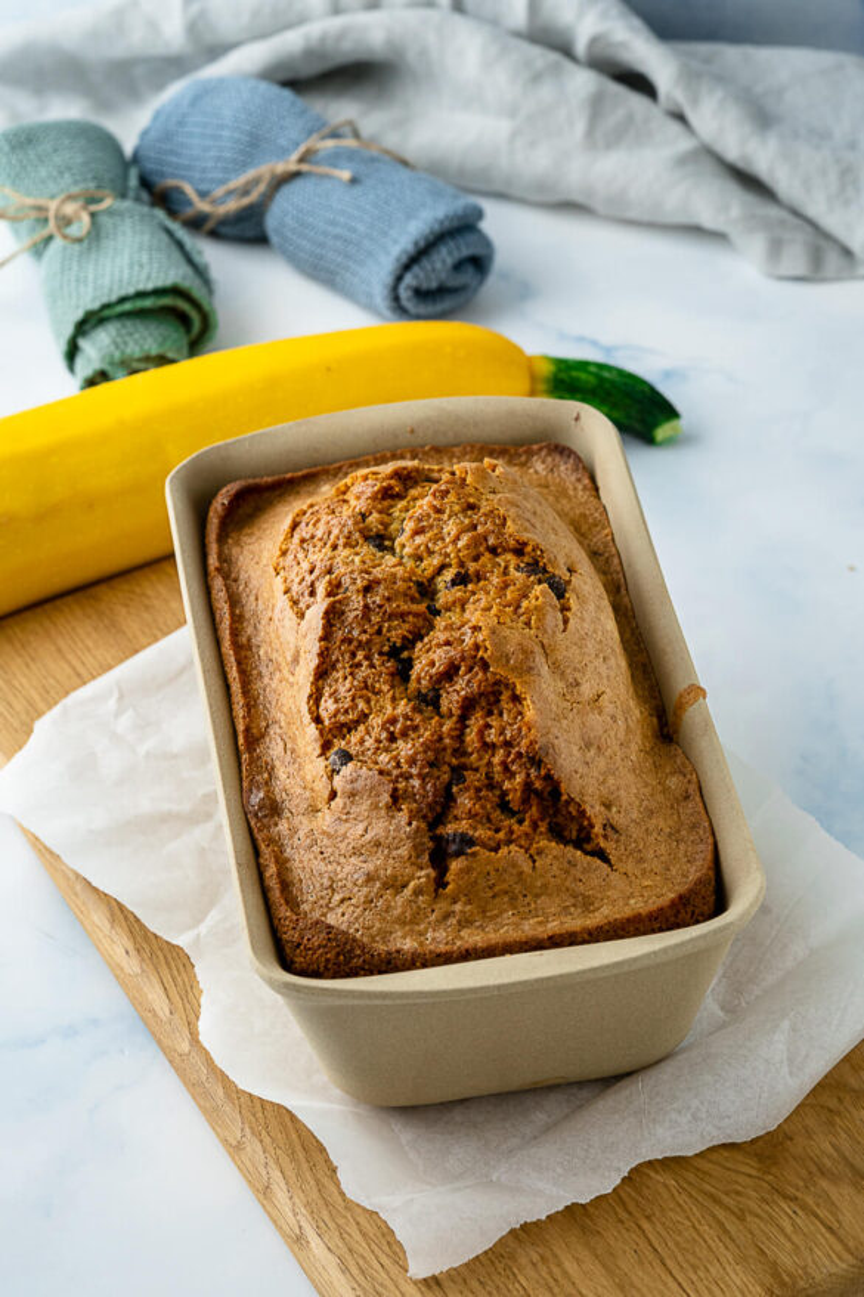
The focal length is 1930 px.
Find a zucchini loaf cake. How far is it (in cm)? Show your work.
Location: (446, 714)
Opposite edges: (331, 470), (561, 944)
Span in pixels = sqrt((561 - 331)^2 + (944 - 470)^2) = 527 px
Actual span ≈ 15.3 cm
Depth = focal length * actual span / span in pixels = 1930 * 15.3 / 527 = 56.0 cm
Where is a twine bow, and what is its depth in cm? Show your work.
Location: (269, 178)
Opposite edges: (172, 213), (381, 145)
Span in pixels = sqrt((381 - 172)^2 + (213 - 145)^2) = 220 px
Actual span ≈ 9.7 cm
Depth = focal length * actual span / span in pixels = 1930 * 9.7 / 220 = 85.1 cm
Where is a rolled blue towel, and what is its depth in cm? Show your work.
Location: (318, 213)
Opposite edges: (155, 113), (480, 284)
Span in pixels = sqrt((480 - 155)^2 + (284 - 113)^2) = 367 px
Actual span ≈ 15.9 cm
Depth = focal length * actual span / span in pixels = 1930 * 15.9 / 367 = 83.6 cm
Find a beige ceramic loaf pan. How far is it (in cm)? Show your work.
Location: (510, 988)
Opposite edges: (380, 409), (545, 1083)
Span in pixels = sqrt((545 - 380)^2 + (1083 - 409)^2) = 694 px
Actual span ≈ 19.4 cm
Depth = focal length * actual span / span in pixels = 1930 * 19.4 / 694 = 54.0 cm
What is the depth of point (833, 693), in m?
0.685
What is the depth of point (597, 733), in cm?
55.5
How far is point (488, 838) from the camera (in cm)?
54.0
